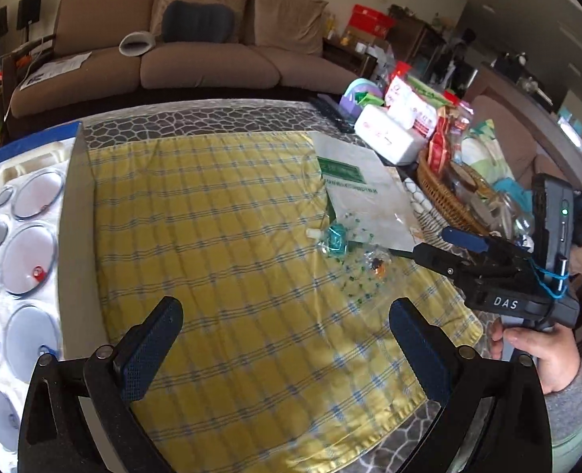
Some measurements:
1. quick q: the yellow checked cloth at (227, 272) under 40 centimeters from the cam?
Yep
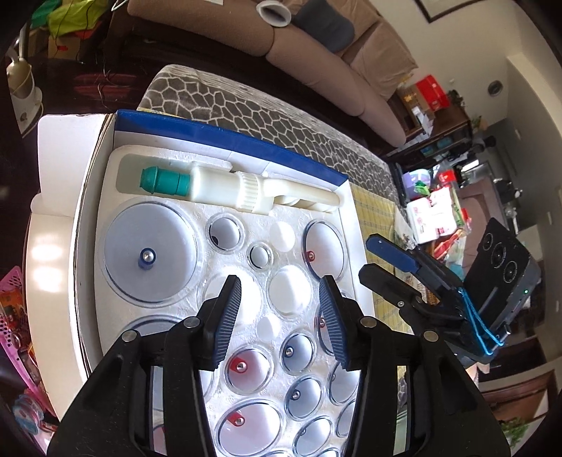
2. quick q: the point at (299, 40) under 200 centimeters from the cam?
Yep
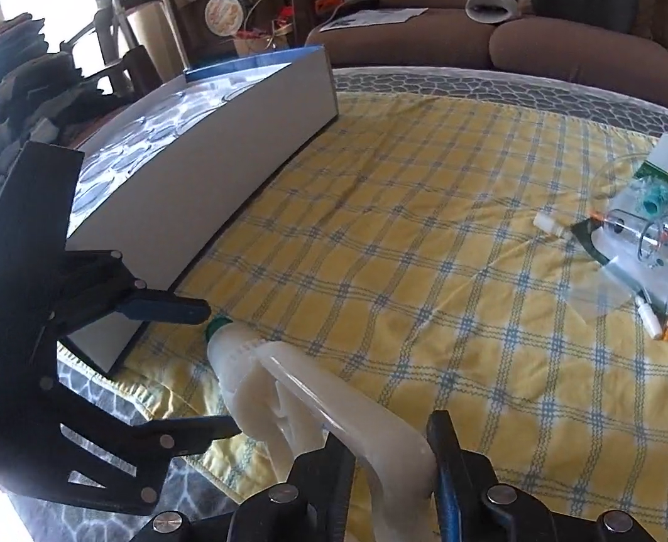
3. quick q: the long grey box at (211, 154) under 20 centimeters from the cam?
Nope
